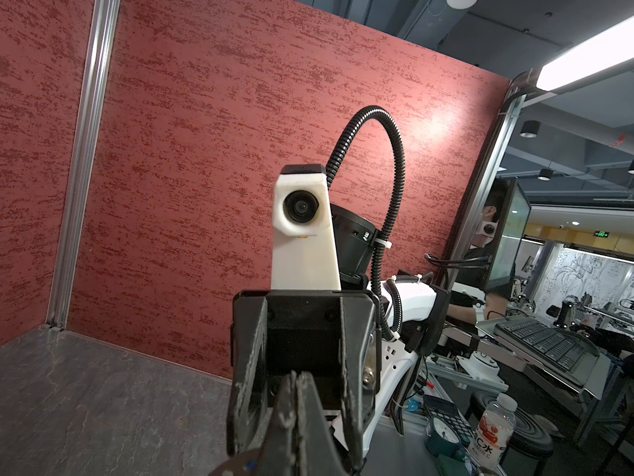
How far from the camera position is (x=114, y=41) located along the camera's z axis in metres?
0.63

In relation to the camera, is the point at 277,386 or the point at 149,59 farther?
the point at 149,59

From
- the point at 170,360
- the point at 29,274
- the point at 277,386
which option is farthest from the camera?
the point at 170,360

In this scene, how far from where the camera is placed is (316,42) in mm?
668

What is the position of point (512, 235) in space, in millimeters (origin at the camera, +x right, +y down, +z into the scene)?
(473, -7, 691)

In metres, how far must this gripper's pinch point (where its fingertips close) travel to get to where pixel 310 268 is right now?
0.10

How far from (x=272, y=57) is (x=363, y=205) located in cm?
42.3

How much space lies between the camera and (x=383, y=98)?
70.2 centimetres

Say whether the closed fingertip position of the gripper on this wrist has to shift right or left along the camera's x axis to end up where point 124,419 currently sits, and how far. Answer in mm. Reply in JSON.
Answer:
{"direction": "left", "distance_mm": 388}

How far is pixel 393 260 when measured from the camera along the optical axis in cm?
77.2

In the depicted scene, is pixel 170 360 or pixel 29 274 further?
pixel 170 360

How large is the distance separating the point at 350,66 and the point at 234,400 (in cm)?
75.1

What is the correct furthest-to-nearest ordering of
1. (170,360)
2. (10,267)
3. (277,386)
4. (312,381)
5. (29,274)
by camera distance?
1. (170,360)
2. (29,274)
3. (10,267)
4. (277,386)
5. (312,381)

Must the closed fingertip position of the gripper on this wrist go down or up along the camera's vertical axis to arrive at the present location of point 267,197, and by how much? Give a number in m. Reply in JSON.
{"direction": "up", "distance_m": 0.152}

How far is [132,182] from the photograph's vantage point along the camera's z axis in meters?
0.68

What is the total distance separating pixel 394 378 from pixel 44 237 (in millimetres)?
855

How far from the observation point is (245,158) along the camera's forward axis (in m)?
0.70

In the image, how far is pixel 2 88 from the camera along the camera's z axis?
447 mm

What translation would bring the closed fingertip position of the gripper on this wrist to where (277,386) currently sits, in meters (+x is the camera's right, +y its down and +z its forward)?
(-0.018, 0.041, 0.080)

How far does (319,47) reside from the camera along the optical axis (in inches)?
26.38

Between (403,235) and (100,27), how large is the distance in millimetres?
905

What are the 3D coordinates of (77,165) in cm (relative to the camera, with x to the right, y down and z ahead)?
(-61.9, -17.6, 64.3)

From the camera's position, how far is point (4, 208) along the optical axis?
507 mm

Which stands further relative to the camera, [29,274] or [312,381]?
[29,274]

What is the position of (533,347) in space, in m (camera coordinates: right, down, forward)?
(0.418, 0.198, 0.556)

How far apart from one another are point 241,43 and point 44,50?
1.345 feet

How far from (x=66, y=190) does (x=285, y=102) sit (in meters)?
0.61
